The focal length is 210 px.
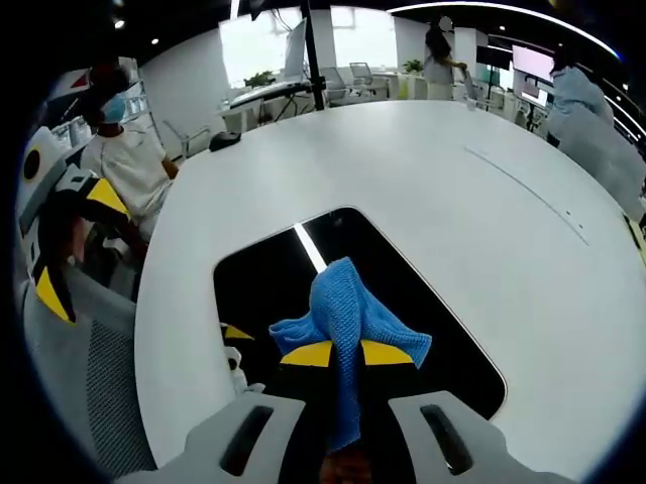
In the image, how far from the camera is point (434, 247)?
183mm

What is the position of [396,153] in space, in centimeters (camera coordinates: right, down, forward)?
(10.2, -15.4, 31.7)

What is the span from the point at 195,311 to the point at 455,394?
0.224m

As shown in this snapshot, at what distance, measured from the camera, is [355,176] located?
275mm

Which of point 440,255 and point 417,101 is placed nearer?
point 440,255

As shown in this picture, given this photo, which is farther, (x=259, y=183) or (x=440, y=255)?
(x=259, y=183)

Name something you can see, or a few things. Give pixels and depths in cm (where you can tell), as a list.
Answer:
- masked person [121, 156]
- cloth [348, 303]: 12.2 cm
- chair [86, 388]
- mirror [273, 292]

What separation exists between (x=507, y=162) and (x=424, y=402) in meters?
0.450

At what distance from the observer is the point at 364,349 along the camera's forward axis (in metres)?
0.096

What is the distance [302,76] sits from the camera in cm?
54.3

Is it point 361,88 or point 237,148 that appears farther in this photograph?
point 361,88

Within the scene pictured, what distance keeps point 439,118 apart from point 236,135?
0.575 m

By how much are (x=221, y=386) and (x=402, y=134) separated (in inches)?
18.94

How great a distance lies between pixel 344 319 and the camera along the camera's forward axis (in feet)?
0.377

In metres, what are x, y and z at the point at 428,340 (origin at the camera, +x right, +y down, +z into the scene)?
(0.056, 0.056, 0.109)

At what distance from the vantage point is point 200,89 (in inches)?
83.87

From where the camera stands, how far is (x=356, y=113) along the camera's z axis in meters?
0.523

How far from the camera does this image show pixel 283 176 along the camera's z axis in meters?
0.300
